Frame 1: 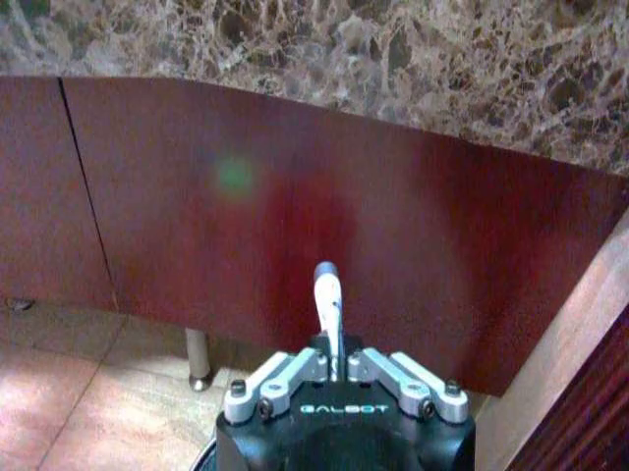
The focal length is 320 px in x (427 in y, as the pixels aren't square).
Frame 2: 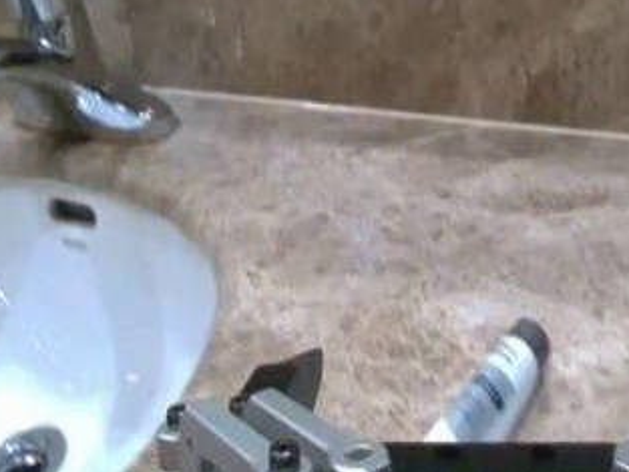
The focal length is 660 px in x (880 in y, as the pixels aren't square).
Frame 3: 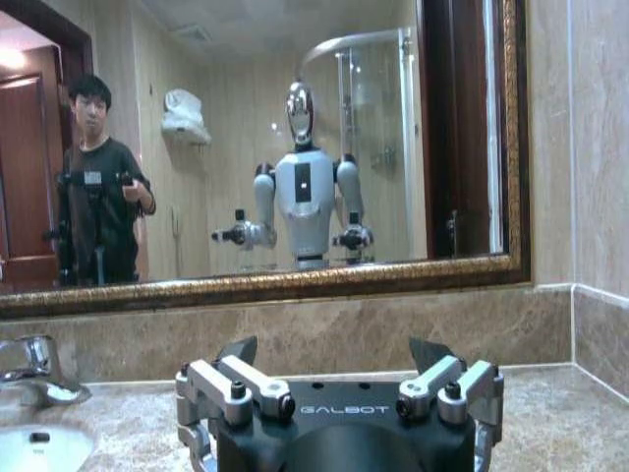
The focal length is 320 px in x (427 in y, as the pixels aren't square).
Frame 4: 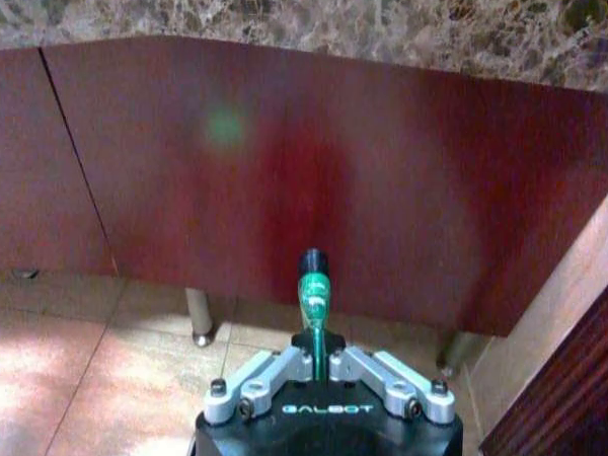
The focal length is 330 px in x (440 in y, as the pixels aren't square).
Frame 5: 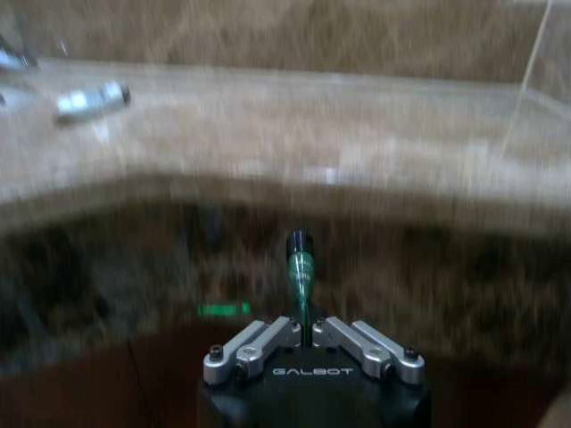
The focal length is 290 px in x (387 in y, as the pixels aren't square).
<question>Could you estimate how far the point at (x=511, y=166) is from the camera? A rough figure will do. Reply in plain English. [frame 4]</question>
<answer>The estimated depth of the point at (x=511, y=166) from the camera is 46 cm.</answer>
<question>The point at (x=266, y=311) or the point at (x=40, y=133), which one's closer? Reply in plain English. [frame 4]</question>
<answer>Between the point at (x=266, y=311) and the point at (x=40, y=133), the nearer to the camera turns out to be the point at (x=40, y=133).</answer>
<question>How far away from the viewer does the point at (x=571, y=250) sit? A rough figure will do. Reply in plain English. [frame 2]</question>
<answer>The point at (x=571, y=250) sits 37 cm from the camera.</answer>
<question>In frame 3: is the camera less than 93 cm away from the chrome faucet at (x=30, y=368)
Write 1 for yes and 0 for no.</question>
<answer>1</answer>
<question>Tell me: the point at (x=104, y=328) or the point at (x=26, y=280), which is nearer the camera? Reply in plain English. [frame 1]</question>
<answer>Depth-wise, of the point at (x=104, y=328) and the point at (x=26, y=280), the nearer is the point at (x=26, y=280).</answer>
